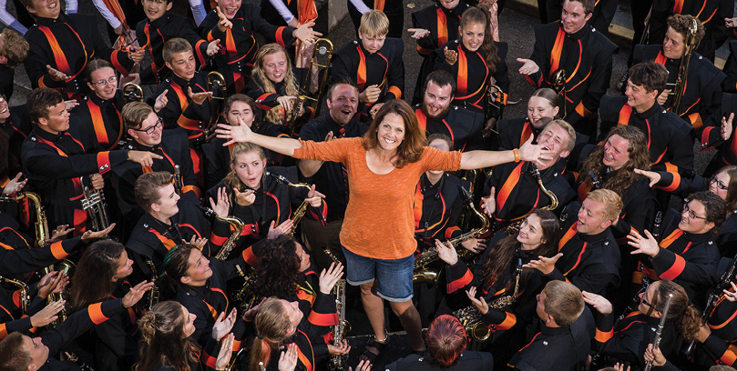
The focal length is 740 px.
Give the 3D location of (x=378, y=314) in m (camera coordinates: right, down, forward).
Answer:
(0.08, 1.01, 5.85)

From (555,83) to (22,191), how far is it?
17.0ft

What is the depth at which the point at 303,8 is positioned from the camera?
8.61 metres

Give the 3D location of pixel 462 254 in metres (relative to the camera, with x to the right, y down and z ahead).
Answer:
(0.81, 0.60, 6.43)

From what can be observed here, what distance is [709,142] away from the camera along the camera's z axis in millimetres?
6848

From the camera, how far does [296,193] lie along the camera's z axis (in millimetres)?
6369

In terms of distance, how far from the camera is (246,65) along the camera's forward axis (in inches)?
319

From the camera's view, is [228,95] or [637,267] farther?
[228,95]

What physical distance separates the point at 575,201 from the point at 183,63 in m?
3.83

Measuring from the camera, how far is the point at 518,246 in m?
5.74

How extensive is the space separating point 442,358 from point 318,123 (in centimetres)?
278

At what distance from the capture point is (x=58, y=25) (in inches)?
301

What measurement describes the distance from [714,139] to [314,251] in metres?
3.80

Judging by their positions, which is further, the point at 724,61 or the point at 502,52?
the point at 724,61

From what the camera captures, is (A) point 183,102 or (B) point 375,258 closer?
(B) point 375,258

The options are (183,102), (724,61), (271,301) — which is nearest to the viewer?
(271,301)

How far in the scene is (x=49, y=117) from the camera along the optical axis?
20.4 feet

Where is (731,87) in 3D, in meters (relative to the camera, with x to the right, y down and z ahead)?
(3.75, -1.01, 7.63)

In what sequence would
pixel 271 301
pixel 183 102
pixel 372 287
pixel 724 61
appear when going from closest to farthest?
pixel 271 301
pixel 372 287
pixel 183 102
pixel 724 61

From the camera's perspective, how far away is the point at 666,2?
8387 mm

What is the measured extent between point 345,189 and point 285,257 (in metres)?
1.37

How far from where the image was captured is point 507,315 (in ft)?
18.2

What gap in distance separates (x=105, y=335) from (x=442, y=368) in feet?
7.93
